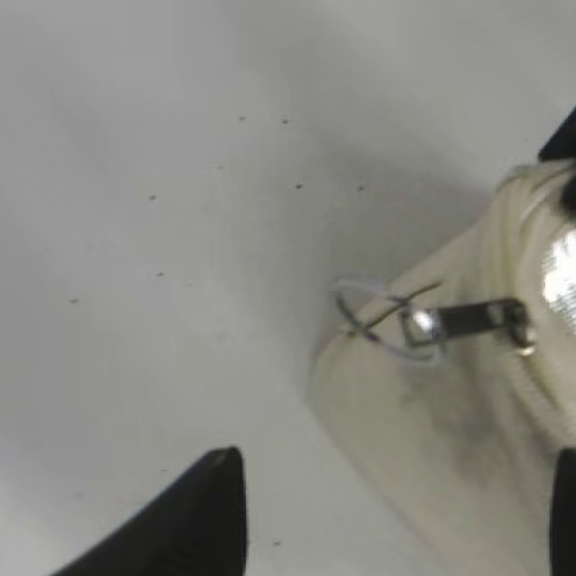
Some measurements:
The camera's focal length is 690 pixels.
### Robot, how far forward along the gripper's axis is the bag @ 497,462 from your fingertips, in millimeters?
67 millimeters.

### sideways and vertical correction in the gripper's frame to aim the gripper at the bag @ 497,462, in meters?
0.029 meters right, then 0.033 meters down.

